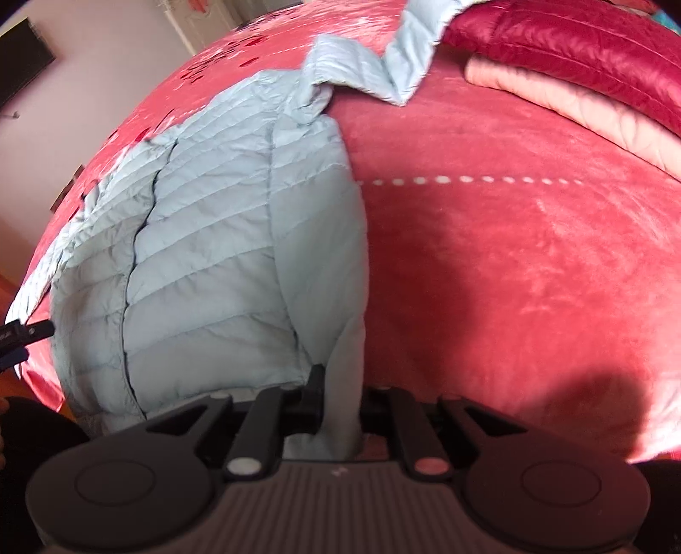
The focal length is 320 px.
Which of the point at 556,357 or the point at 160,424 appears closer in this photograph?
the point at 160,424

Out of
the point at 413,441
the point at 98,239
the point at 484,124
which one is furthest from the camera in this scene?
the point at 98,239

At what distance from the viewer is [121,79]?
131.3 cm

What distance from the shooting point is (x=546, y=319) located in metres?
0.15

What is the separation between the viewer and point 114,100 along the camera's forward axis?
131.3 centimetres

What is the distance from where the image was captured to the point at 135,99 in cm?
147.7

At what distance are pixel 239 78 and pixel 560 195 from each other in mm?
561

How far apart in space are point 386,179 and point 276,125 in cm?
13.5

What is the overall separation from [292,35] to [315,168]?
63.1 centimetres

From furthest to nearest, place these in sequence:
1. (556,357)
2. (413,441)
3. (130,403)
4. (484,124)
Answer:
(484,124)
(130,403)
(556,357)
(413,441)

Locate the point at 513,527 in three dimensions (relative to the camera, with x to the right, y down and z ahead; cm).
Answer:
(2.8, 3.7, 3.6)

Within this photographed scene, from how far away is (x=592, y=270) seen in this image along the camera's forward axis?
0.15 meters

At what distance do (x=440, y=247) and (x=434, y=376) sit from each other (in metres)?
0.08

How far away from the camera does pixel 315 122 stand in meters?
0.26

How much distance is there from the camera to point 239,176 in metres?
0.25

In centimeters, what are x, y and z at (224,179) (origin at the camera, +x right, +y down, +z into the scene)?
(-10.4, -10.8, 25.9)

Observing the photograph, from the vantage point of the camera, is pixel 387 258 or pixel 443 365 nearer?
pixel 443 365

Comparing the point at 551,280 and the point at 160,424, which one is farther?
the point at 551,280

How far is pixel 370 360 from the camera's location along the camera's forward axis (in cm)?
17.2

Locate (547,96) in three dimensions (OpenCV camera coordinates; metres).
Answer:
(0.217, -0.212, 0.229)

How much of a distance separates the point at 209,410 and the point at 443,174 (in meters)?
0.22

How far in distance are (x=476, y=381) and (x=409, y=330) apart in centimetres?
4.7

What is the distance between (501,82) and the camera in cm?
25.9
